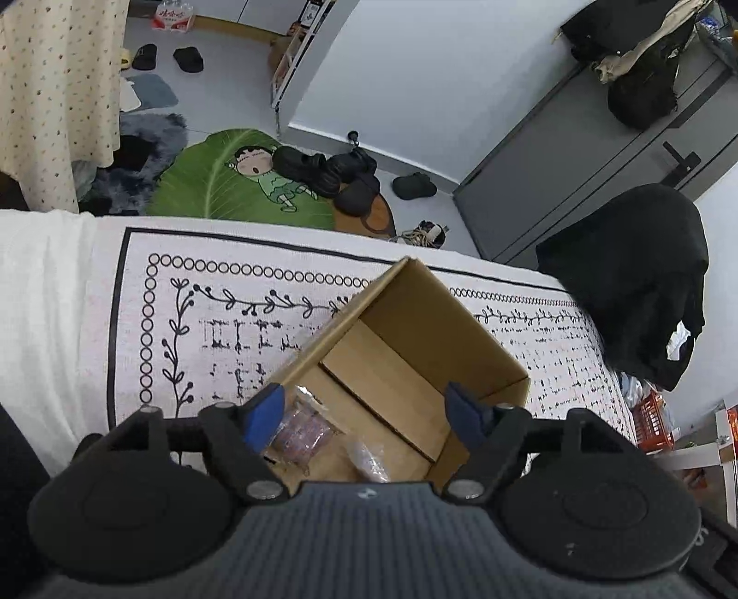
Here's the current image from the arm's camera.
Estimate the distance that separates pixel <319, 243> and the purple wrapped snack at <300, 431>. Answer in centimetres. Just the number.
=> 20.3
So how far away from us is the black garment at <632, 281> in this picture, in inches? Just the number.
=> 20.2
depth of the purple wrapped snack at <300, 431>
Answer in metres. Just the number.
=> 0.217
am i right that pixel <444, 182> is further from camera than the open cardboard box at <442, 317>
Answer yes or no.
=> yes
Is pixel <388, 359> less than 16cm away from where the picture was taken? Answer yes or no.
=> no
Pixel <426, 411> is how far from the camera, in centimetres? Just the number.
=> 31.0
